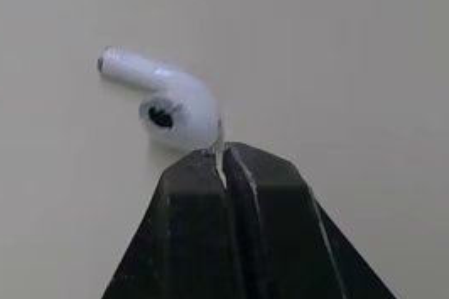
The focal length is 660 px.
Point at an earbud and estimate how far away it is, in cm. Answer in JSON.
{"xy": [166, 97], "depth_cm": 13.4}
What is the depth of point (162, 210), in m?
0.075
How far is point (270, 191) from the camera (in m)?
0.074
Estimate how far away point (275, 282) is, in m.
0.063
